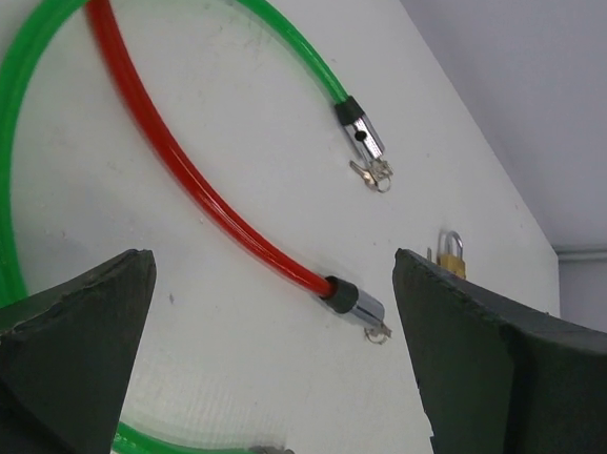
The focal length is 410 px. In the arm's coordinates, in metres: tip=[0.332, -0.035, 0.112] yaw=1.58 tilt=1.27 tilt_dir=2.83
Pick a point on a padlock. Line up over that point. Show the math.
Padlock: pixel (451, 261)
Spot straight below the gripper: (143, 274)
Offset right in the image ≈ 0.351 m
Offset up in the image ≈ 0.040 m
Image right, in the arm's axes = (cos(yaw), sin(yaw)) = (cos(1.58), sin(1.58)) = (-0.009, 1.000)
Image up, in the arm's axes = (-sin(yaw), cos(yaw)) = (-1.000, -0.009)
Move = offset right × image right + offset up × image up = 0.351 × (-0.009, 1.000) + 0.040 × (-1.000, -0.009) = (-0.043, 0.351) m
Target = tip + move = (0.332, -0.035) + (-0.043, 0.351) = (0.289, 0.316) m
Distance to move = √((-0.043)² + 0.351²) = 0.354 m
Already lined up (within 0.02 m)? 0.354 ≥ 0.02, so no
